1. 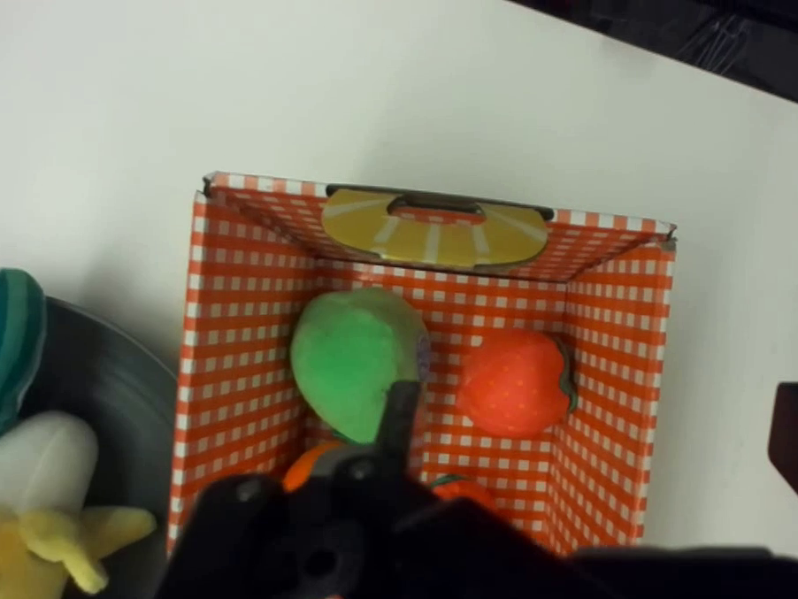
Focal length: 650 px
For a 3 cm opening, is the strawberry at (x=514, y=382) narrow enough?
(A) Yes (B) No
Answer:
B
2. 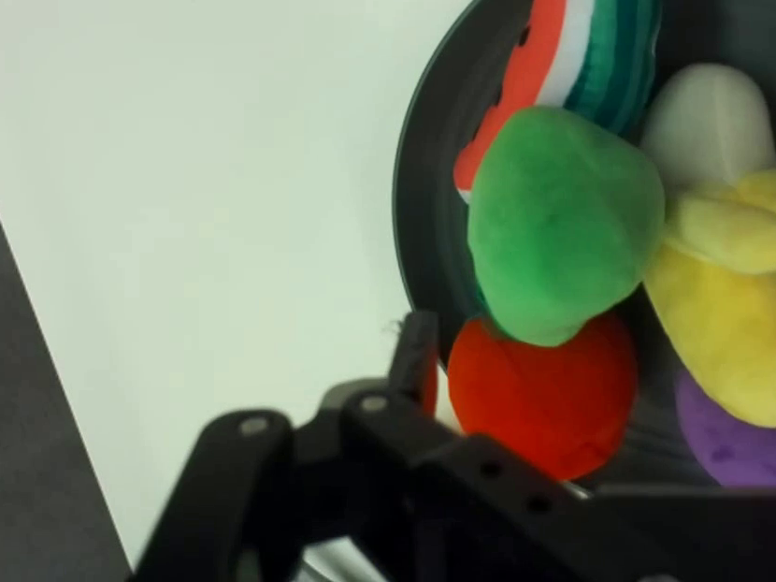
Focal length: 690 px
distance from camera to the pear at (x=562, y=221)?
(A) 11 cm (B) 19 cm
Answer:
B
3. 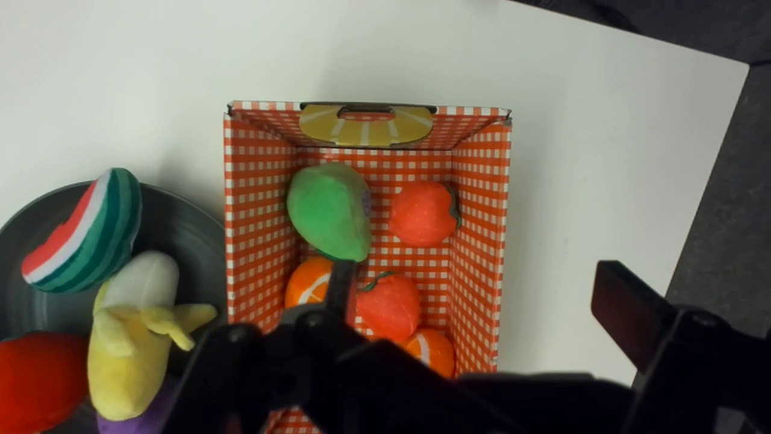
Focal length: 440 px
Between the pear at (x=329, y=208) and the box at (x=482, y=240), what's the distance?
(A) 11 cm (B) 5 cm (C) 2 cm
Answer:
A
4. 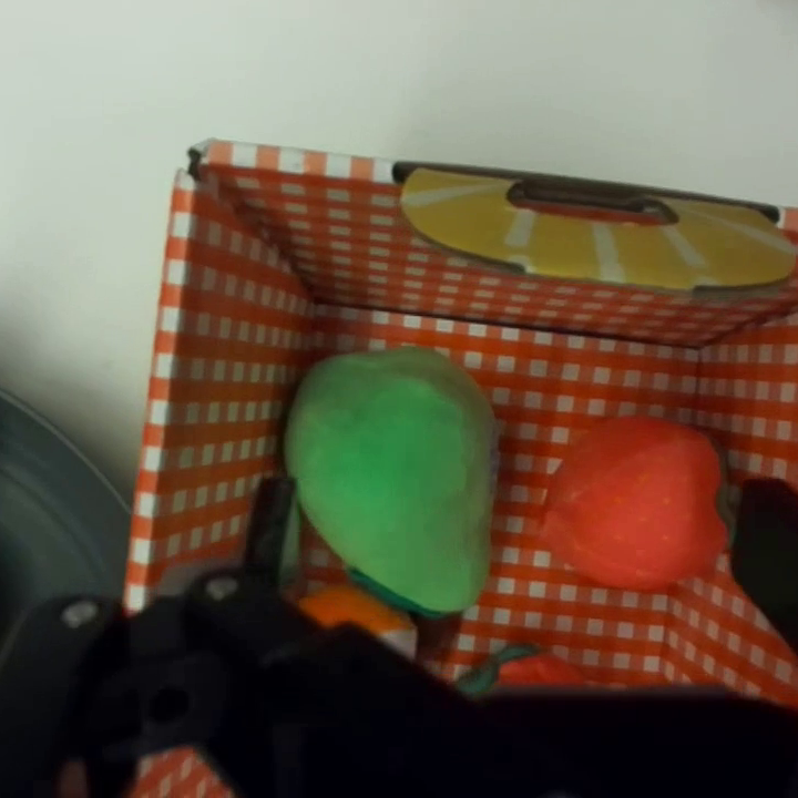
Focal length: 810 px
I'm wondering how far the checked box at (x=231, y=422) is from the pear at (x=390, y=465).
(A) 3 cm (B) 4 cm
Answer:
B
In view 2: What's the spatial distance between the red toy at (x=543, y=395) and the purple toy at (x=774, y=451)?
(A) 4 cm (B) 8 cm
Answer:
B
